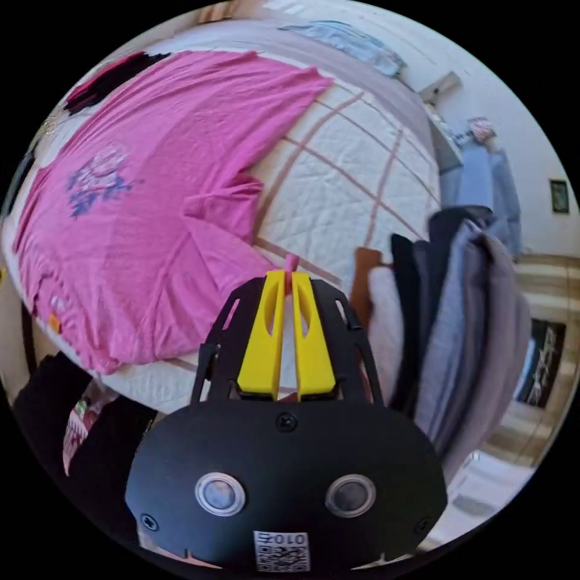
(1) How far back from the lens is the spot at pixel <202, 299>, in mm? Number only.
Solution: 214
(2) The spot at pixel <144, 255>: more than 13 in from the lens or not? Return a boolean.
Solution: false
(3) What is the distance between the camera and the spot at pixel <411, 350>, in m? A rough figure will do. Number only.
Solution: 0.15
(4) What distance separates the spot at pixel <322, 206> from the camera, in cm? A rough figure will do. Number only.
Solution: 27
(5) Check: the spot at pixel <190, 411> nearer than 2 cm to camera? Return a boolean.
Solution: false
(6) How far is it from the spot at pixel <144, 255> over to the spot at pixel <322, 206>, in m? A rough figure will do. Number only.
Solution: 0.29
